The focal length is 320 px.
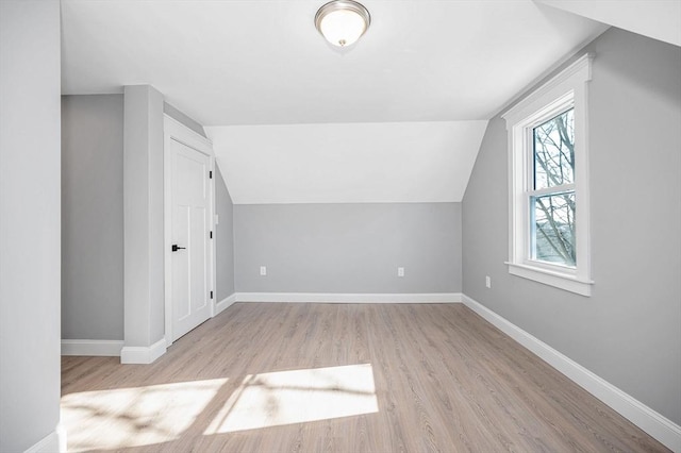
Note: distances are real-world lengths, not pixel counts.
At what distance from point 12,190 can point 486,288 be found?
3.94 meters

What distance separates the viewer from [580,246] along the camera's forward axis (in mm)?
2150

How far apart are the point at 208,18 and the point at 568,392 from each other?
3.15m

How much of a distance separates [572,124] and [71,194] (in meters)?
4.14

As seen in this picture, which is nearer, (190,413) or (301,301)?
(190,413)

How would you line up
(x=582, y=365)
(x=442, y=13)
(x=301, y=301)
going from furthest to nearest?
(x=301, y=301)
(x=582, y=365)
(x=442, y=13)

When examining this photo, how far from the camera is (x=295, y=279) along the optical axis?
4594 millimetres

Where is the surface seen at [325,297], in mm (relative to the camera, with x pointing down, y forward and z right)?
(1002, 4551, -218)

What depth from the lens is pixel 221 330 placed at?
133 inches

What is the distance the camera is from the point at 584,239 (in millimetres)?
2111

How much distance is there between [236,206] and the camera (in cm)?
464

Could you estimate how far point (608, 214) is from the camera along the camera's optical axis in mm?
1942

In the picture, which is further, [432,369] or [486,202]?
[486,202]

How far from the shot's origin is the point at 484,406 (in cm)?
192

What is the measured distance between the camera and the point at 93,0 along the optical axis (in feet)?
5.57

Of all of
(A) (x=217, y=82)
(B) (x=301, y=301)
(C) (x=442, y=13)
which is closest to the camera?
(C) (x=442, y=13)

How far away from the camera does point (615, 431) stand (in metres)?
1.68

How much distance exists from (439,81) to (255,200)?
292 centimetres

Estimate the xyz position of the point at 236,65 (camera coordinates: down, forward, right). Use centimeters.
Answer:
(-117, 234, -76)

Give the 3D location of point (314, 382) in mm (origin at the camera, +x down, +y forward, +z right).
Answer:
(1086, 2240, -182)

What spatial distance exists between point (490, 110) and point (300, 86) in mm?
1971

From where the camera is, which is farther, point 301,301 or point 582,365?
point 301,301

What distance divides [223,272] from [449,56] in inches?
140
